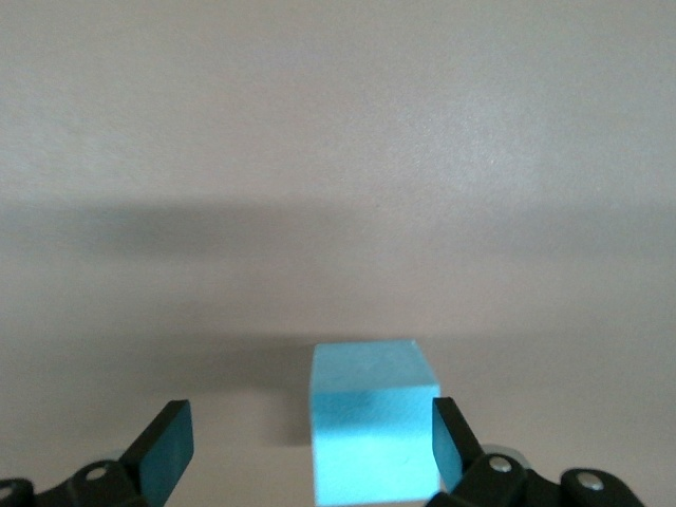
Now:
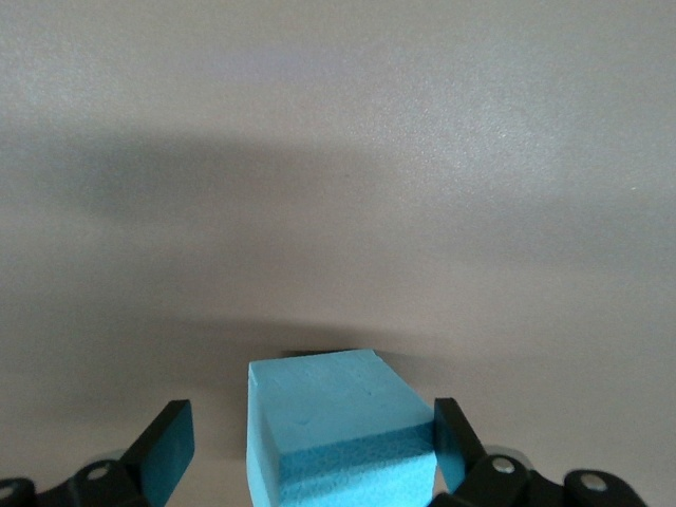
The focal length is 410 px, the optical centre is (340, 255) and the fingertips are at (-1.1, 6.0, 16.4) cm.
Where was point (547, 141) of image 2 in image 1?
[525, 161]
